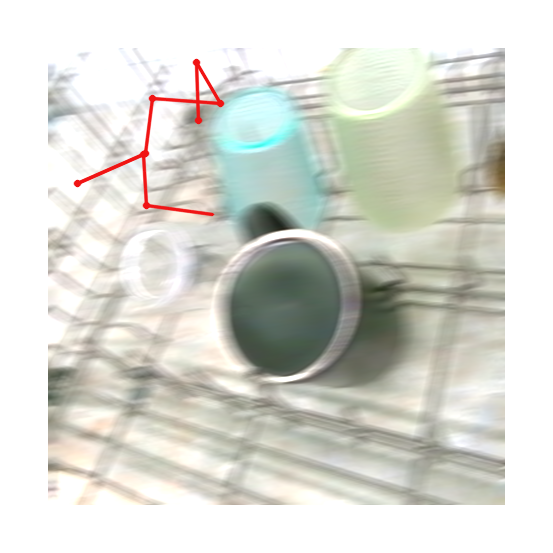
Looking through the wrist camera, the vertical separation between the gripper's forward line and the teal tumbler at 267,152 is 0.018 m up.
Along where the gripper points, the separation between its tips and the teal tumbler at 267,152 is 0.237 m.
